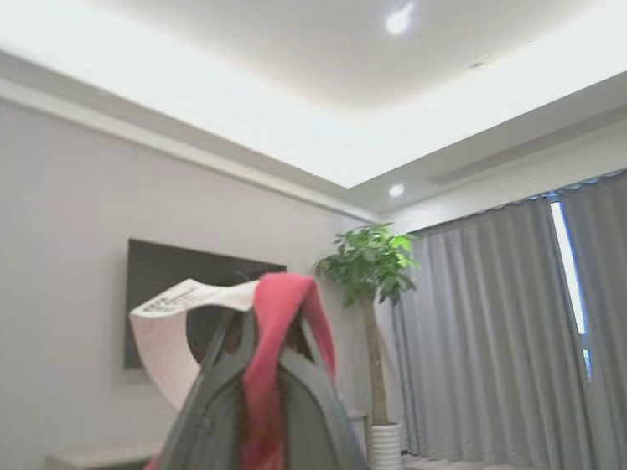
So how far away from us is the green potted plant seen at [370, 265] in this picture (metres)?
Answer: 3.3 m.
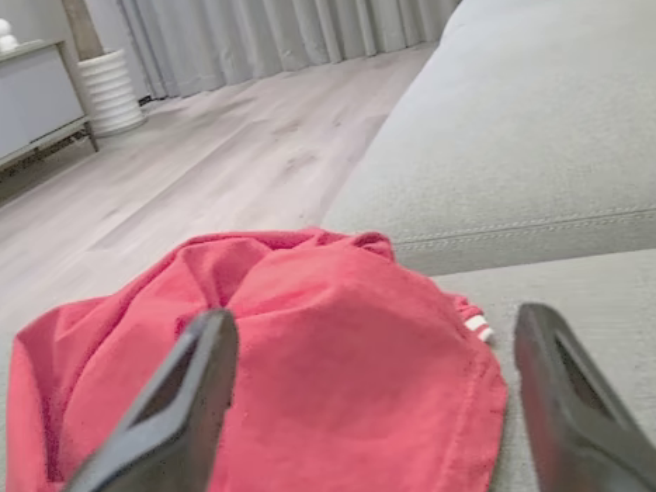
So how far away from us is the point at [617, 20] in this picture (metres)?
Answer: 1.0 m.
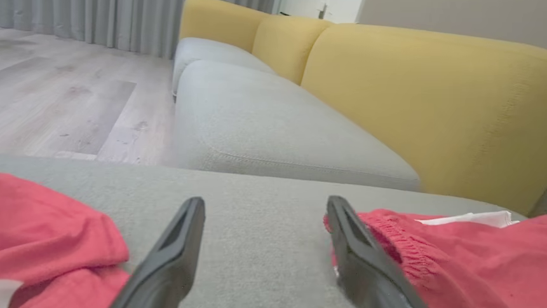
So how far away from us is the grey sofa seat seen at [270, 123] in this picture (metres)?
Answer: 0.7 m.
